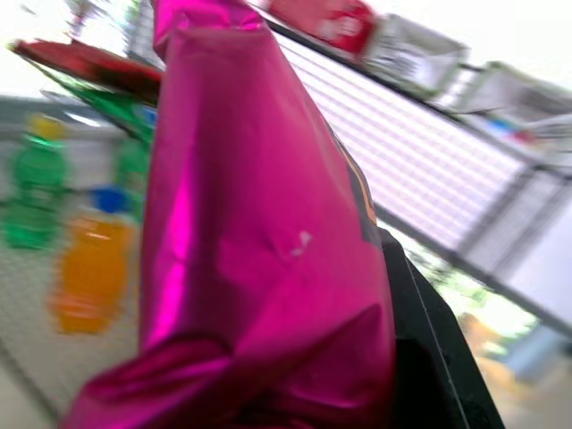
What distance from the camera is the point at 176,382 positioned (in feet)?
0.158

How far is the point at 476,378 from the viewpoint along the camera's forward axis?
0.060 metres

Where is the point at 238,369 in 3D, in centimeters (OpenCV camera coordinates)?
(-0.6, 2.3, 5.1)

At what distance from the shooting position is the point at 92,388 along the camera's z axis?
0.168 feet

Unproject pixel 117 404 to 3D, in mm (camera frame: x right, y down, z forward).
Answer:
(-22, 26, 48)

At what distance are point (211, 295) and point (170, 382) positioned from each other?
13 millimetres

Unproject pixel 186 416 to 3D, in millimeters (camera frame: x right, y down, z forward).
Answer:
(-13, 28, 49)

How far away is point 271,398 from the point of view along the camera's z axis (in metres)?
0.054

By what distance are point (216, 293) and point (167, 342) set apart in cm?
1.0

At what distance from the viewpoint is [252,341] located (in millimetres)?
54

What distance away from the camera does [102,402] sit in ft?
0.159

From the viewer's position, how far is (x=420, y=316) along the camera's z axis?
0.065m

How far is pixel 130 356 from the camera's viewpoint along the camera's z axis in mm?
367

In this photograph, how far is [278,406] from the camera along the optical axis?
5.4 cm
